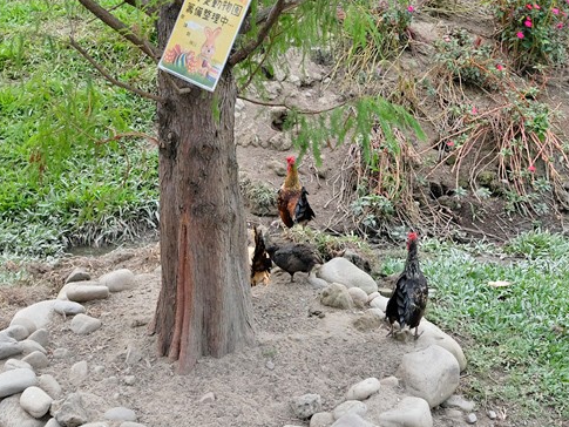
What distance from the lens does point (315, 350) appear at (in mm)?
3383

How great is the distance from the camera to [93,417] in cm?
297

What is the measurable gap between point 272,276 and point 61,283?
1069mm

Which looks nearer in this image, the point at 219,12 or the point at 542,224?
the point at 219,12

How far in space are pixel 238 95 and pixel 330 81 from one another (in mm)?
2968

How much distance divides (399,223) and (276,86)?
172cm

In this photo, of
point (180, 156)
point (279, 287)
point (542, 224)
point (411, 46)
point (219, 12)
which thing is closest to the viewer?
point (219, 12)

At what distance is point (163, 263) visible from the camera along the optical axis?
3275 mm

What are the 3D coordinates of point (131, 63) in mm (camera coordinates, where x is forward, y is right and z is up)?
(6137, -1136, 1120)

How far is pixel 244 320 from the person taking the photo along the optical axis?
3311 mm

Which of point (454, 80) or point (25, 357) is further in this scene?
point (454, 80)

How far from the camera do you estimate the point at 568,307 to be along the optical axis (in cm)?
392

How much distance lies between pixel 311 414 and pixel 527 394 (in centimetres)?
92

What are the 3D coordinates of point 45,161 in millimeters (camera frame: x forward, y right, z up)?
(3081, -880, 196)

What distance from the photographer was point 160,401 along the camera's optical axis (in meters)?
3.06

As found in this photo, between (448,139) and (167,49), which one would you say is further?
(448,139)

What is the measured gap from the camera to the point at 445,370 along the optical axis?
3.21m

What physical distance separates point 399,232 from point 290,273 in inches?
45.1

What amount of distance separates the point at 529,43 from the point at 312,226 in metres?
2.57

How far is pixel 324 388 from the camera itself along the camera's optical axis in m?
3.16

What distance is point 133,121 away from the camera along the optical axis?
594cm

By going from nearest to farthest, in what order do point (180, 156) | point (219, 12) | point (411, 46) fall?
point (219, 12) < point (180, 156) < point (411, 46)

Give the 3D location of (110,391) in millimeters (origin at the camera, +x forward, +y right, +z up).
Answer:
(3127, -633, -647)
